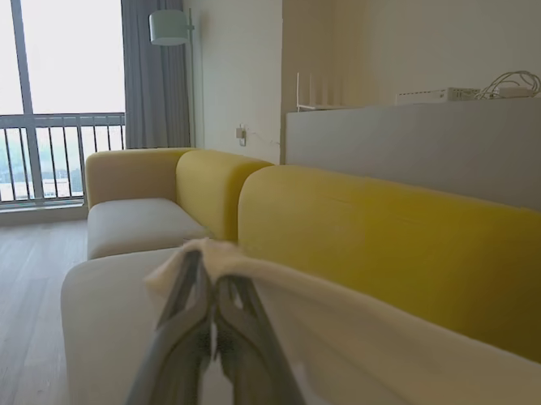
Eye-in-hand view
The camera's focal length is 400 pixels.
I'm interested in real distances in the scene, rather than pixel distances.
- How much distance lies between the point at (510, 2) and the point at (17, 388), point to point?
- 1.93 m
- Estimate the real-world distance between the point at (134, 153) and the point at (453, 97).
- 2.12 m
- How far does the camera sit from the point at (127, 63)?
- 3.43 m
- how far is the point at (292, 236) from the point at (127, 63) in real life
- 2.89 m
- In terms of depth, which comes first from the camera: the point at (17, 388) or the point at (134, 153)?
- the point at (17, 388)
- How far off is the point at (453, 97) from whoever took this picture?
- 1.16 m
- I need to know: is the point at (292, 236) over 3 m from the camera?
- no
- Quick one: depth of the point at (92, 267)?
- 1.32 m
